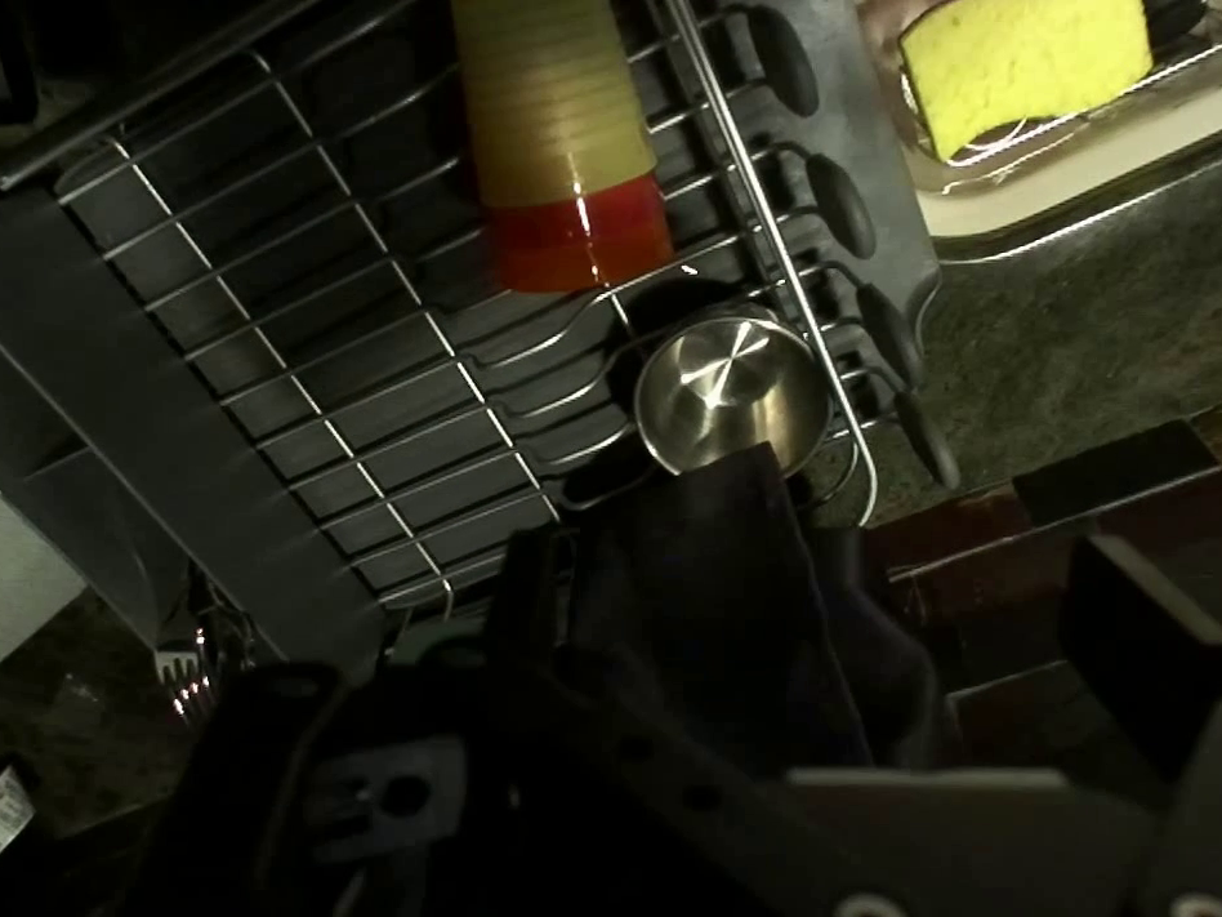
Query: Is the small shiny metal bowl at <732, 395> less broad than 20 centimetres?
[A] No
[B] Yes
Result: [B] Yes
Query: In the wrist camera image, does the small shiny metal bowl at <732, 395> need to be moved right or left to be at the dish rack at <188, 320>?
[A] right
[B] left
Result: [B] left
